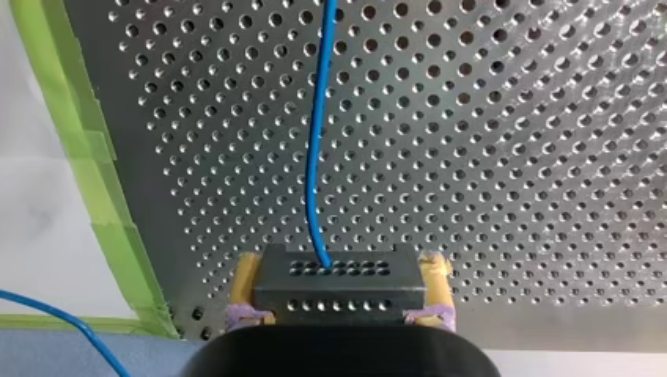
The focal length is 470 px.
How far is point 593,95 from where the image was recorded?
11.80 inches

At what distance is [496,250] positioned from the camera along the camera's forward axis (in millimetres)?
388

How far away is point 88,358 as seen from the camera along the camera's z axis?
0.55 metres

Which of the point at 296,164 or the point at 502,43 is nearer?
the point at 502,43

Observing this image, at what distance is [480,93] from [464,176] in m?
0.07

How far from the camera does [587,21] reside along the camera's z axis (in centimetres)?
27.0

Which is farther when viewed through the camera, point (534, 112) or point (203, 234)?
point (203, 234)

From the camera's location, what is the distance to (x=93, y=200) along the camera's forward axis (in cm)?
40.6

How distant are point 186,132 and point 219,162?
33 millimetres

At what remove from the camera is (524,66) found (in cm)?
30.0

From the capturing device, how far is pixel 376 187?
0.37 meters

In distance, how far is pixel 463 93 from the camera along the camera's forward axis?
317mm

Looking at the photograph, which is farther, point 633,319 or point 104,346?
point 104,346

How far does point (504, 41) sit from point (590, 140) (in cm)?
9.4

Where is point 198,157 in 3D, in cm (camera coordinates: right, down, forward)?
(-10.7, -3.5, 37.3)

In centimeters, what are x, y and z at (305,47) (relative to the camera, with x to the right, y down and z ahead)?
(-1.9, -10.0, 30.8)

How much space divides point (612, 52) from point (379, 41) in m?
0.14
